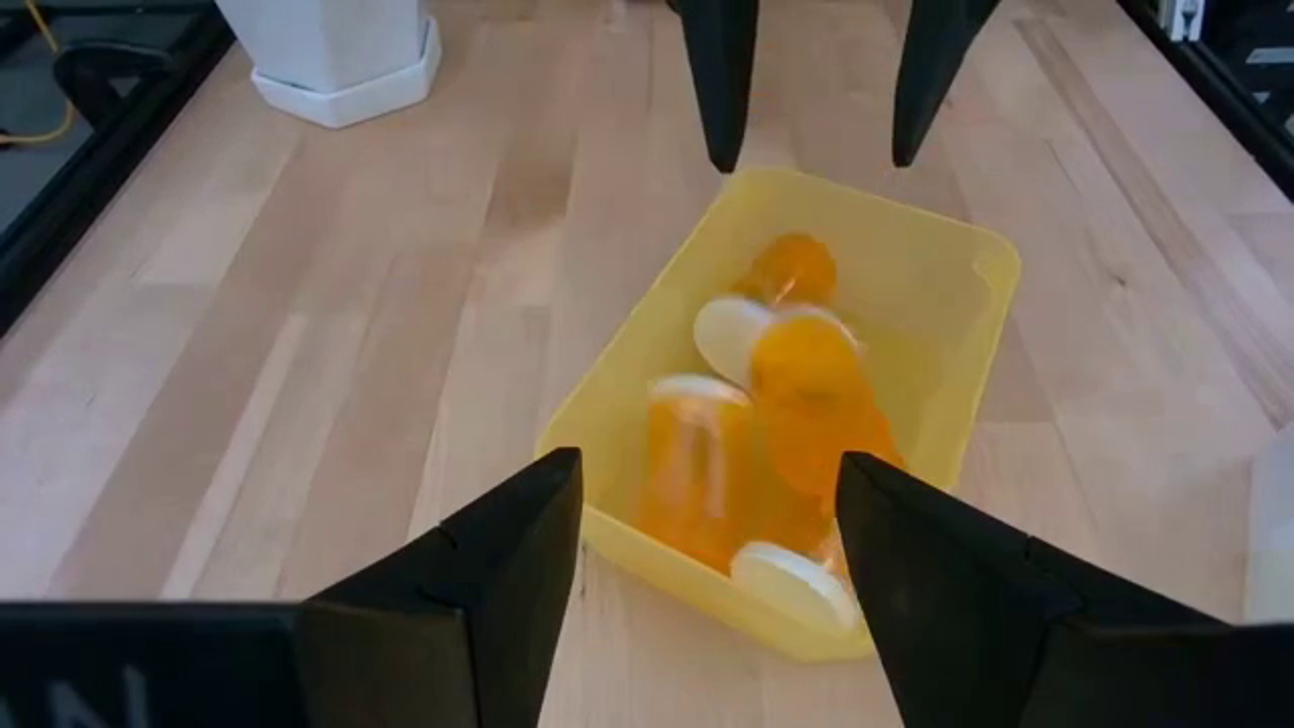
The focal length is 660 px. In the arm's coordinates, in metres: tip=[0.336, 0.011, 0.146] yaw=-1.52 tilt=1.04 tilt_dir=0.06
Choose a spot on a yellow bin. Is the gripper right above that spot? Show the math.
Yellow bin: at (971, 251)
Spot straight below the gripper: (692, 708)
Error right in the image ~ 0.124 m
Error up in the image ~ 0.161 m
Image right, in the arm's axes = (cos(yaw), sin(yaw)) = (cos(-1.52), sin(-1.52)) = (0.051, -0.999)
Image up, in the arm's axes = (-sin(yaw), cos(yaw)) = (0.999, 0.051)
Move = error right * image right + error up * image up = 0.124 * (0.051, -0.999) + 0.161 * (0.999, 0.051) = (0.167, -0.116) m
Goal = tip + move = (0.336, 0.011) + (0.167, -0.116) = (0.503, -0.105) m
Distance to move = sqrt(0.167**2 + (-0.116)**2) = 0.203 m
Lined up (within 0.02 m)? 0.203 >= 0.02, so no
